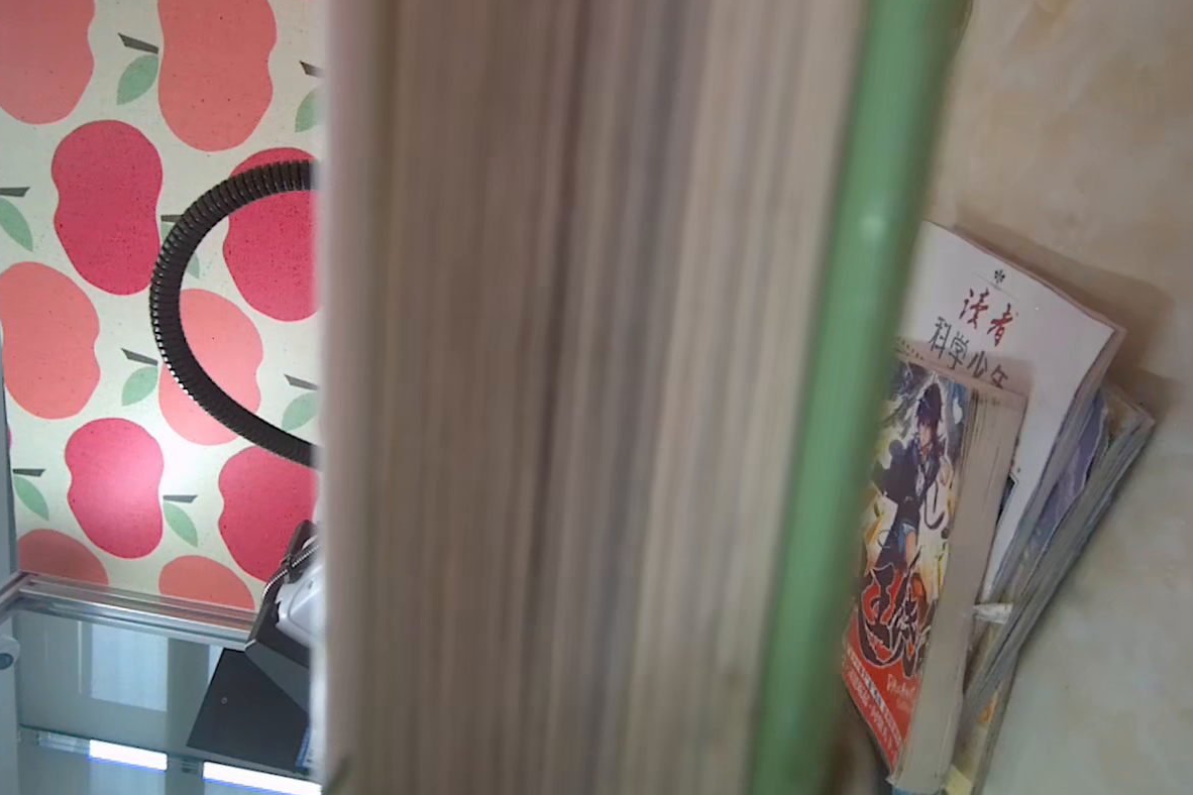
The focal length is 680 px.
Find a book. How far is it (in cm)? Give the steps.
Pixel: (946, 441)
Edge pixels: (882, 753), (961, 373)
Size in pixels = sqrt((961 - 882)^2 + (753 - 373)^2) = 388 px
True size: about 20.9 cm
Depth = focal length * true size / size in pixels = 680 * 20.9 / 388 = 36.6 cm
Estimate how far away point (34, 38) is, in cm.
76.0
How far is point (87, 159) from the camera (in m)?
0.79
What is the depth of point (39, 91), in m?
0.77
